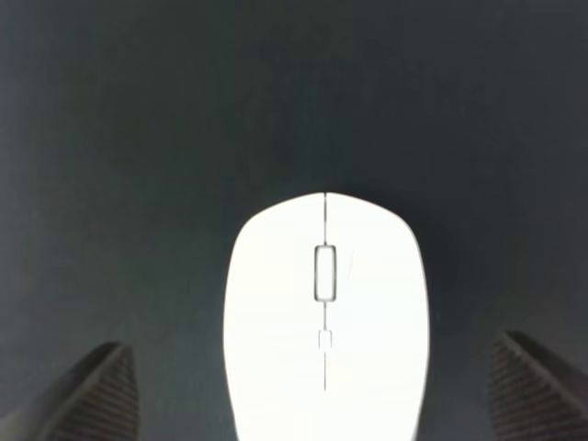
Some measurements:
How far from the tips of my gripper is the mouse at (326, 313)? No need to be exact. approximately 4cm
